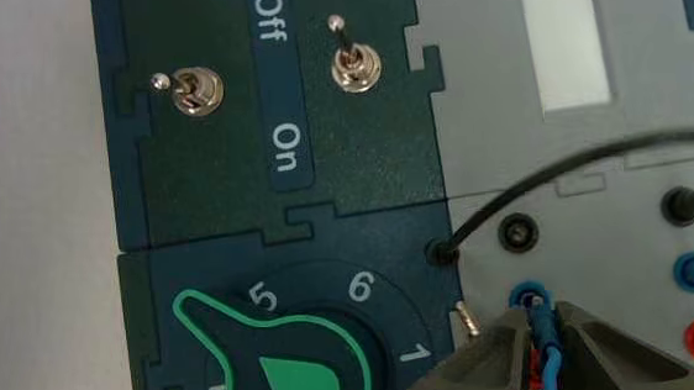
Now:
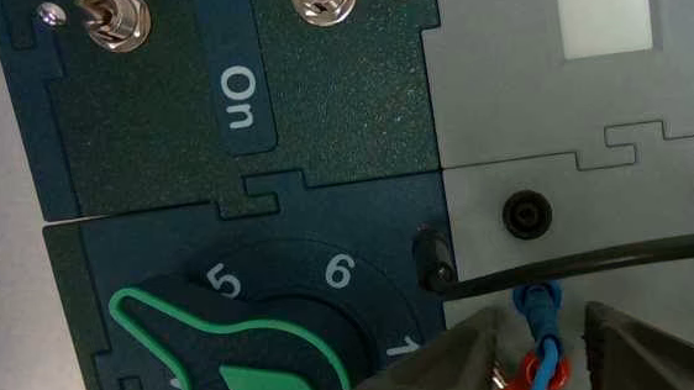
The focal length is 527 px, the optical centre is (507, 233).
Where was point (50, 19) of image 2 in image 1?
[158, 84]
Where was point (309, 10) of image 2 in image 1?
[345, 80]
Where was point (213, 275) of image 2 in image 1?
[254, 292]
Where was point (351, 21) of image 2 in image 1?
[376, 88]
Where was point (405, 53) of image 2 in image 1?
[418, 110]
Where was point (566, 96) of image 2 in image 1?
[545, 139]
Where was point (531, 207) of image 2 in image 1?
[521, 227]
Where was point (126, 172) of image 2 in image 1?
[191, 208]
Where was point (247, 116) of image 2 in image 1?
[292, 161]
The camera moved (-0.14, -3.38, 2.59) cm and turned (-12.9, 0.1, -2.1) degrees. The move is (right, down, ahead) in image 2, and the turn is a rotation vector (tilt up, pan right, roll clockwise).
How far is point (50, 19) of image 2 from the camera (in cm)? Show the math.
Match in image 1: (158, 84)
Lens distortion: small
With the camera's turn undone = (158, 84) rotated by (12.9, -0.1, 2.1) degrees = (130, -70)
Parallax in y = -70 − 19 = -89 px
Pixels from centre = -70 − 233 = -303 px
Depth = (focal length × move down − pixels from centre × move ahead) / parallax = (527 × (-3.38) − (-303) × 2.59) / (-89) = (-1781.26 − (-784.77)) / (-89) = -996.49 / (-89) = 11.2 cm
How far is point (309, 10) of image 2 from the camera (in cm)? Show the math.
Match in image 1: (345, 80)
Lens distortion: small
With the camera's turn undone = (345, 80) rotated by (12.9, -0.1, 2.1) degrees = (336, -67)
Parallax in y = -67 − 10 = -77 px
Pixels from centre = -67 − 233 = -300 px
Depth = (focal length × move down − pixels from centre × move ahead) / parallax = (527 × (-3.38) − (-300) × 2.59) / (-77) = (-1781.26 − (-777)) / (-77) = -1004.26 / (-77) = 13.0 cm
